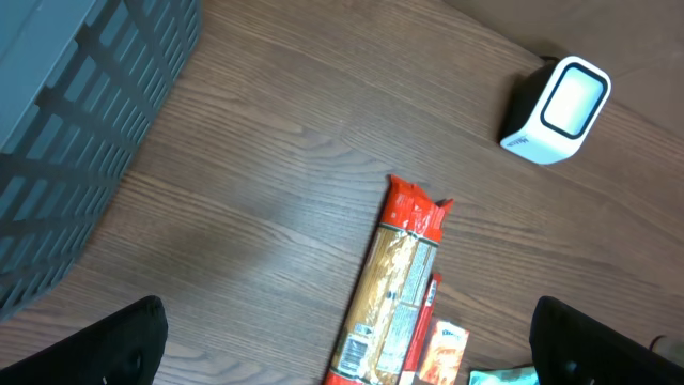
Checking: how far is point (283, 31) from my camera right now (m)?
0.431 m

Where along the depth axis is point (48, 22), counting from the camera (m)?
0.129 m

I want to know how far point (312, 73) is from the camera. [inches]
17.2 in

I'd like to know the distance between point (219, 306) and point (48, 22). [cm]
32.9 cm

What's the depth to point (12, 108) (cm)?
12.3 cm

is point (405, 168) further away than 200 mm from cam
yes

